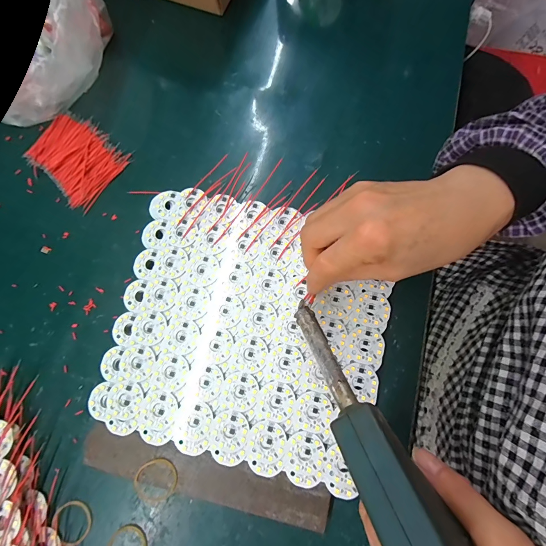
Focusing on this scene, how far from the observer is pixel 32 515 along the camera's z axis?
25.0 centimetres

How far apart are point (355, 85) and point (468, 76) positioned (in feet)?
1.004

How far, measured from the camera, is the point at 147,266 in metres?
0.291

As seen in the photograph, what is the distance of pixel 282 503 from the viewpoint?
9.39 inches

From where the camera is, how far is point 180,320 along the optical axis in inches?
10.83

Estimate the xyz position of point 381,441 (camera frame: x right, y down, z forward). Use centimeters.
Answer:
(5.5, 8.6, 15.8)

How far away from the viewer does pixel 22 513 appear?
0.816 ft

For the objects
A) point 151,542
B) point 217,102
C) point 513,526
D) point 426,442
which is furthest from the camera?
point 217,102

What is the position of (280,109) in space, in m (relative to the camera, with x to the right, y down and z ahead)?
(0.008, -0.177, 0.337)

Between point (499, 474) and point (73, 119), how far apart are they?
1.591 ft

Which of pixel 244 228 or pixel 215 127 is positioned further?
pixel 215 127

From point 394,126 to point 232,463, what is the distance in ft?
1.160

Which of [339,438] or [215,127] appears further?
[215,127]

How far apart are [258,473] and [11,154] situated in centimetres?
41.2

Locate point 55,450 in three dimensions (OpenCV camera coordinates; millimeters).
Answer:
(-189, 154, 269)

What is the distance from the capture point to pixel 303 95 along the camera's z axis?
0.342m

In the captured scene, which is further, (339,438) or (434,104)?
(434,104)

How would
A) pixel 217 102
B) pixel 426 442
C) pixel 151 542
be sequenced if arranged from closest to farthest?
pixel 151 542 < pixel 426 442 < pixel 217 102

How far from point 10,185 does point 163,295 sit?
0.221 meters

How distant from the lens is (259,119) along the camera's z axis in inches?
13.14

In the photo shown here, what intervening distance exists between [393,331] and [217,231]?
186mm

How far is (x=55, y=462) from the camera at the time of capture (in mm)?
267

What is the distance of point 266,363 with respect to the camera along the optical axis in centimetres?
26.3
